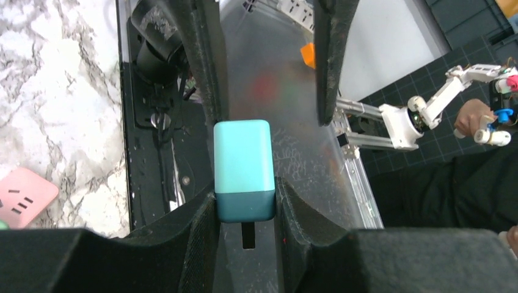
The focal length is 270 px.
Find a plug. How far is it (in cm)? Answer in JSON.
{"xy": [243, 165], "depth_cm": 11.6}
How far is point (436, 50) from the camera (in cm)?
176.1
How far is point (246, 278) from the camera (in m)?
0.390
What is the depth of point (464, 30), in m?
1.653
